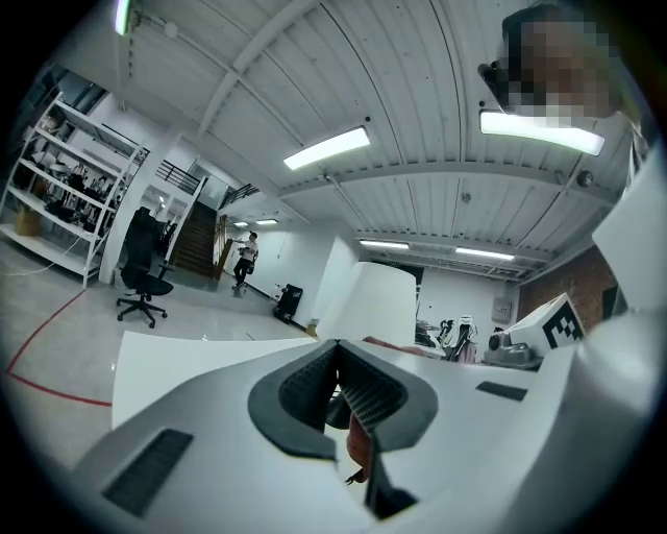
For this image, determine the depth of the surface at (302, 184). The depth is 2787 millimeters.
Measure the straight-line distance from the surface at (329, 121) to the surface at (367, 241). 2510 millimeters or so.
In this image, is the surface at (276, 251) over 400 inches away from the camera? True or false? False.
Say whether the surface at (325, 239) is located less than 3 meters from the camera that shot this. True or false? False.
